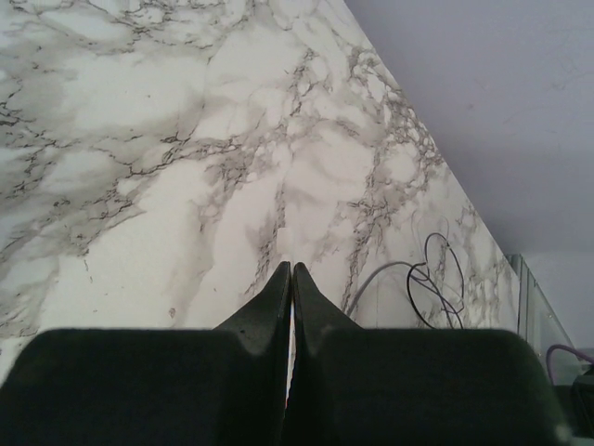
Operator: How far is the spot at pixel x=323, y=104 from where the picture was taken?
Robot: roughly 416 mm
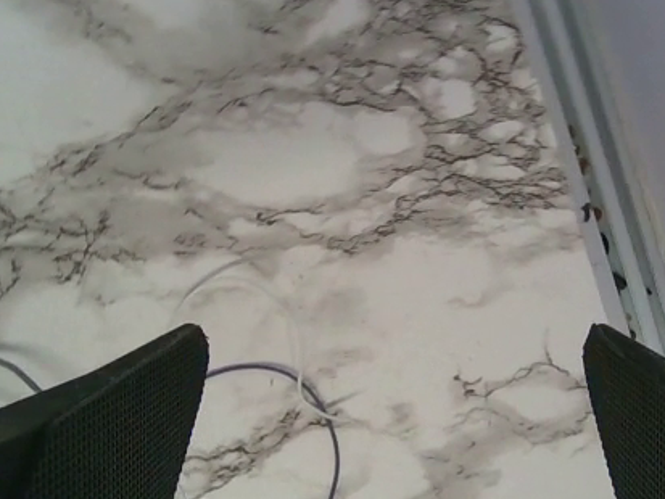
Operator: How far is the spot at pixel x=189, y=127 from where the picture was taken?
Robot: roughly 316 mm
